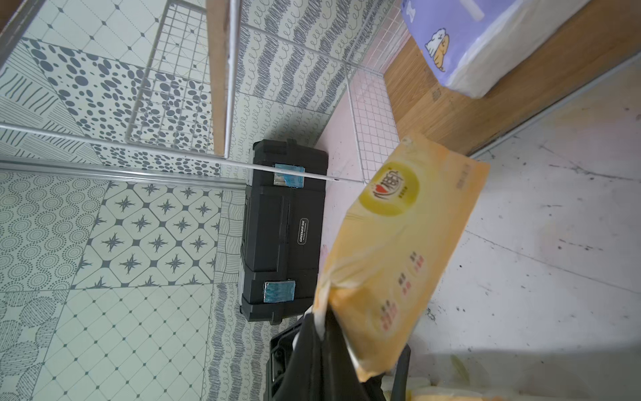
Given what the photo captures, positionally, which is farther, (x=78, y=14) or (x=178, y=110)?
(x=178, y=110)

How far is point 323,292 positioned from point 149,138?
0.748m

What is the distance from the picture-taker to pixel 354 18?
1.400 feet

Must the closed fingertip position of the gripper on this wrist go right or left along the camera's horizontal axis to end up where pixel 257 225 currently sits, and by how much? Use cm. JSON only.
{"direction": "left", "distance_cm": 13.7}

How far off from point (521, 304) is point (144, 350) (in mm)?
785

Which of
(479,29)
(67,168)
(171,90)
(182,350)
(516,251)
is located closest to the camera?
(479,29)

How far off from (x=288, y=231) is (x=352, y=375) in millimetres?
474

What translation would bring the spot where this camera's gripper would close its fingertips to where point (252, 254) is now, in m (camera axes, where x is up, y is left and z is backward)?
(-0.074, 0.150, -0.420)

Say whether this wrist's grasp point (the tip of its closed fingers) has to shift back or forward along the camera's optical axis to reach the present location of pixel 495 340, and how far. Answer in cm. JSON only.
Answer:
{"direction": "forward", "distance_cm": 10.8}

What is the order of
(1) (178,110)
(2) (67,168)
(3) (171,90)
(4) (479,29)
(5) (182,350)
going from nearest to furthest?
(4) (479,29)
(3) (171,90)
(1) (178,110)
(5) (182,350)
(2) (67,168)

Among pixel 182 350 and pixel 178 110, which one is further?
pixel 182 350

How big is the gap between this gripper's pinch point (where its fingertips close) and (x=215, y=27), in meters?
0.141

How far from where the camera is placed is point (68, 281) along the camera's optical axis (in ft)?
1.900

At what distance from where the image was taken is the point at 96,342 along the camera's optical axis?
0.551m

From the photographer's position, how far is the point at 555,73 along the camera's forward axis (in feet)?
0.556

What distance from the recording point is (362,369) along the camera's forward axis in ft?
0.270

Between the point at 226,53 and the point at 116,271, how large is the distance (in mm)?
764

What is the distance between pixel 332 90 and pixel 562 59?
0.445 m

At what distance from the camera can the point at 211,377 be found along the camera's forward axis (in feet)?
1.984

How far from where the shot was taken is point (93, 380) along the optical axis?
0.524 m

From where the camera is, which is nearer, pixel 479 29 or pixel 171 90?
pixel 479 29

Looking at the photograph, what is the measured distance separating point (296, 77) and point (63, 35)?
0.425 m

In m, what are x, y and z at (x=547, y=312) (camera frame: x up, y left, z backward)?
(-0.084, -0.178, -0.173)

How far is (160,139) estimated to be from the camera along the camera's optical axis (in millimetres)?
639

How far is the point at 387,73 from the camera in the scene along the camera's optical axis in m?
0.356

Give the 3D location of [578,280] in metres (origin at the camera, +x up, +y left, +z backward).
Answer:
(-0.057, -0.186, -0.160)

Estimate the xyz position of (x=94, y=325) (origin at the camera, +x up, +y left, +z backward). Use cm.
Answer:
(-30.4, 56.0, -56.2)
